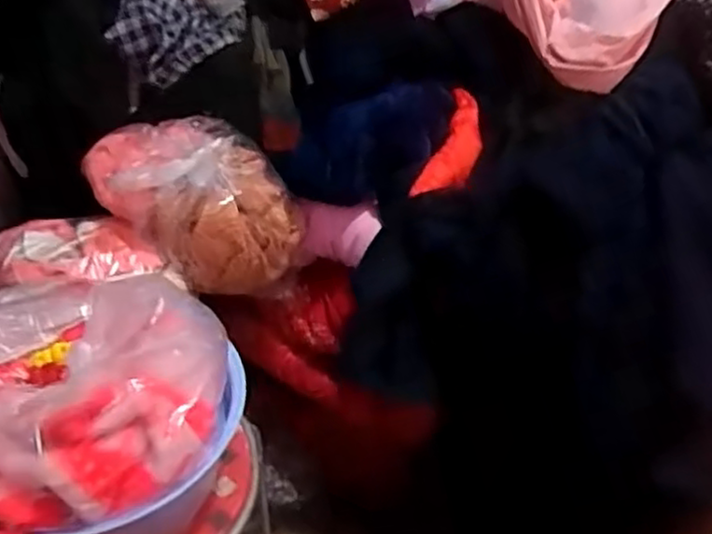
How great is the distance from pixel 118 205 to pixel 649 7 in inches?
23.44

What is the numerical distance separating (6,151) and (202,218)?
41.4 cm

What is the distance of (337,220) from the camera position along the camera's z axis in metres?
0.89

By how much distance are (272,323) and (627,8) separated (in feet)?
1.87

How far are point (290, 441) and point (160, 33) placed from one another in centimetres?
59.4

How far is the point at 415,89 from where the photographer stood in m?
0.87

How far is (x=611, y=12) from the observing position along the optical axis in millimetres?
741

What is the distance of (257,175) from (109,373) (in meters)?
0.31

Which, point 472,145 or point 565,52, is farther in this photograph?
point 472,145

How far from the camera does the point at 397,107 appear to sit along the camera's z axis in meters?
0.87

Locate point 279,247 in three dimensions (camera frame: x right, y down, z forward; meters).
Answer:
(-0.090, -0.023, 0.848)

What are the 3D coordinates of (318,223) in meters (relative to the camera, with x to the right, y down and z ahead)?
(-0.047, -0.054, 0.898)

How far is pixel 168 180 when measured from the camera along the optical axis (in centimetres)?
77.7

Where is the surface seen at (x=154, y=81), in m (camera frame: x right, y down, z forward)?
(-0.241, -0.222, 0.863)

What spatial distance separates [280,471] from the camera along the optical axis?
3.508ft

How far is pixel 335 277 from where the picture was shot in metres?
0.93

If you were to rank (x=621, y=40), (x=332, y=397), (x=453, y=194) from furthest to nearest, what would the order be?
(x=332, y=397) > (x=453, y=194) > (x=621, y=40)

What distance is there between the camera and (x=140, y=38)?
82.0 centimetres

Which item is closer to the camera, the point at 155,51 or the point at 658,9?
the point at 658,9

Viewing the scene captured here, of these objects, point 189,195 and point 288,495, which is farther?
point 288,495

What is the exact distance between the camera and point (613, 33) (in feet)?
2.40

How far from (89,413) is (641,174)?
0.58m

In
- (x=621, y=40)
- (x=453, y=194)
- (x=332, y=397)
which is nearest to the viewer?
(x=621, y=40)
